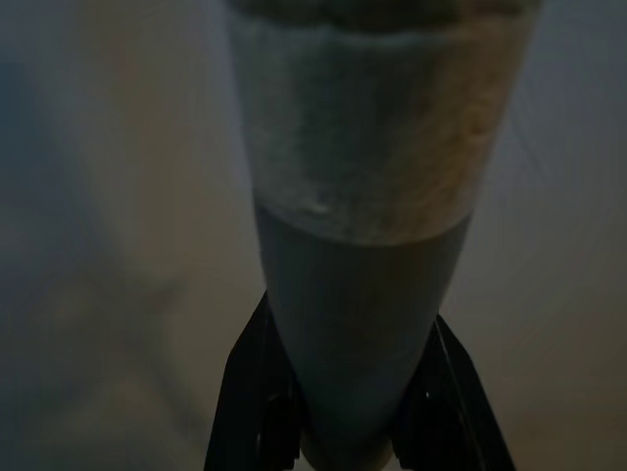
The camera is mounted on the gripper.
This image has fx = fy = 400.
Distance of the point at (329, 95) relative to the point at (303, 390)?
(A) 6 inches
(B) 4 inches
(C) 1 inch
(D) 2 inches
D
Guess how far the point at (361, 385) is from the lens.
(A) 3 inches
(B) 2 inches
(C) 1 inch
A
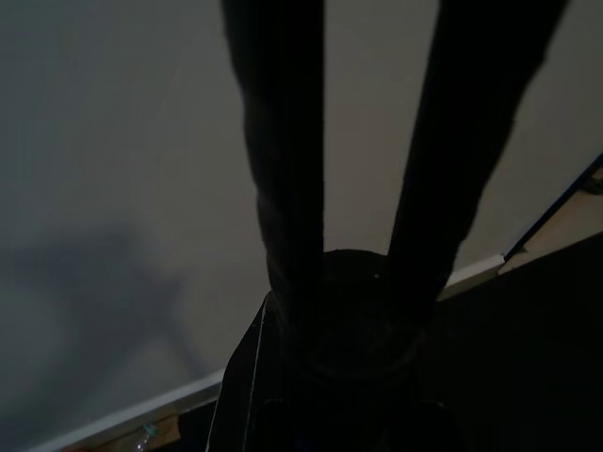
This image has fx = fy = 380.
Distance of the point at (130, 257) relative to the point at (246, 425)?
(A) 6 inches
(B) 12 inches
B
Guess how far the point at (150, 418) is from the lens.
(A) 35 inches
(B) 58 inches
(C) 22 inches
C
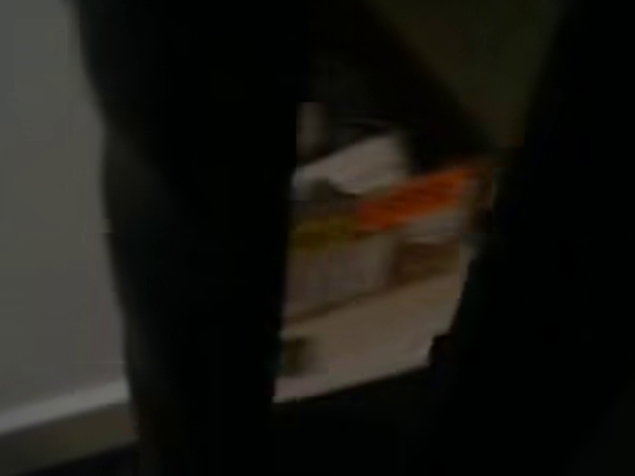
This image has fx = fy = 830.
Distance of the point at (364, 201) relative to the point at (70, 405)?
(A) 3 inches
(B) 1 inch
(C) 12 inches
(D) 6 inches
C
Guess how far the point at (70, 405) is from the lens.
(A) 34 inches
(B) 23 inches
B
